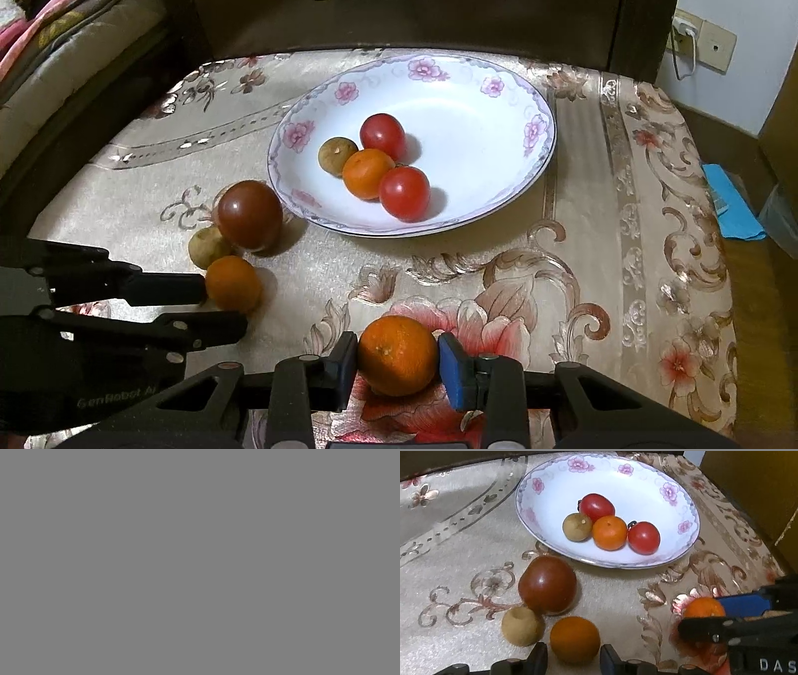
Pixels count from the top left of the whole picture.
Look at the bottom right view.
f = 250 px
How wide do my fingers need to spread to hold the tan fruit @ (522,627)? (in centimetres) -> 2.9 centimetres
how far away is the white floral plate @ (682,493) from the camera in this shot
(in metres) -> 0.235 metres
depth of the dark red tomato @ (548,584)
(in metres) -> 0.159 metres
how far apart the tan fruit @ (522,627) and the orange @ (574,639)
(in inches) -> 1.3 inches
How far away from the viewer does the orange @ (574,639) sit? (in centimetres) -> 14.9 centimetres
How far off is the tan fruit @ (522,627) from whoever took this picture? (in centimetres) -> 15.4 centimetres
